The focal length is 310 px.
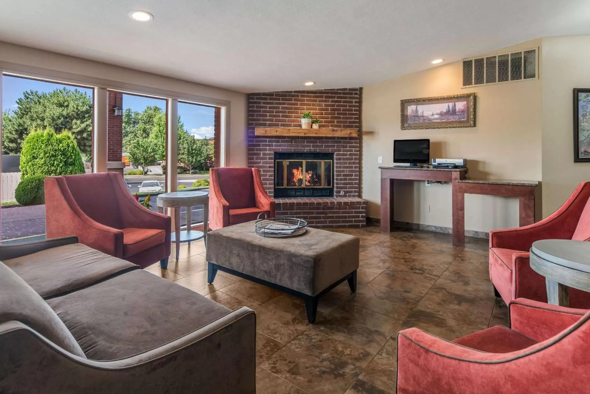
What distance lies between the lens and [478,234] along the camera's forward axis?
4345 mm

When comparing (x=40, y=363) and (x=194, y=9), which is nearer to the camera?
(x=40, y=363)

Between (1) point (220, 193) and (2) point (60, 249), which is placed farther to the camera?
(1) point (220, 193)

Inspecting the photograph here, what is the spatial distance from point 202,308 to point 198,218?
3823 mm

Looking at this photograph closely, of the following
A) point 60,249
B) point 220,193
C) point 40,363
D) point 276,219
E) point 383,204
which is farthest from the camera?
point 383,204

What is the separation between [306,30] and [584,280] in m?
2.79

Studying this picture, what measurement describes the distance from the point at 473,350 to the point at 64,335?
44.1 inches

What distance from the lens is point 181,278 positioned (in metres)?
2.87

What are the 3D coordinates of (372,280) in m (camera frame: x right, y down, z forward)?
(0.70, 0.75, 2.81)

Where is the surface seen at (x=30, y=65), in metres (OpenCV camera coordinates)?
(-2.66, -1.32, 3.21)

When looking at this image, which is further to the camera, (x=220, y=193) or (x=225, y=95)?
(x=225, y=95)

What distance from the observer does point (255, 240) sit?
94.7 inches

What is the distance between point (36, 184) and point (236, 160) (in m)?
2.65

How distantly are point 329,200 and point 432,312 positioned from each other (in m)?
3.04

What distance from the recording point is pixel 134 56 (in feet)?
11.6

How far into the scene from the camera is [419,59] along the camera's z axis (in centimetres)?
402

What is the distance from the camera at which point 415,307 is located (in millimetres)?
2278

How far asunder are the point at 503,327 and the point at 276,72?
3.87 m

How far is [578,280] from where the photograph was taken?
1229 mm

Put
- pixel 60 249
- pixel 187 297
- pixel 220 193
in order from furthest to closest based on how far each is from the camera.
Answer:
pixel 220 193
pixel 60 249
pixel 187 297

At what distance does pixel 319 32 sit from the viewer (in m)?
3.04

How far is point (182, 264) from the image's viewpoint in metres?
3.26

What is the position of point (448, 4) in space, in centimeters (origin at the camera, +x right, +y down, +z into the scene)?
(128, -160, 258)
